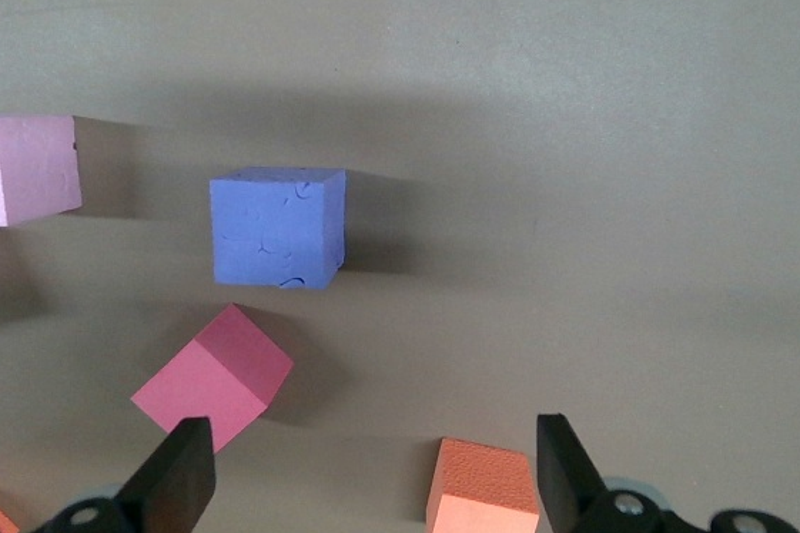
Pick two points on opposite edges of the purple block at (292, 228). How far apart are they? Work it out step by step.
Actual size ≈ 7.6 cm
Edges: (211, 228), (344, 228)
Size in the image = 344 - 211 = 133 px
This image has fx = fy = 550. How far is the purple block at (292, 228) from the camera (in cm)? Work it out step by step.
Distance from the camera = focal length * actual size / size in the image = 550 * 7.6 / 133 = 31.4 cm
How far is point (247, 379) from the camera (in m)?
0.326
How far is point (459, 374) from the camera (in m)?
0.372
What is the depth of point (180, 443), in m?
0.131
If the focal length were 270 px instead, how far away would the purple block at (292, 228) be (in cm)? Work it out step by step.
Distance from the camera = focal length * actual size / size in the image = 270 * 7.6 / 133 = 15.4 cm
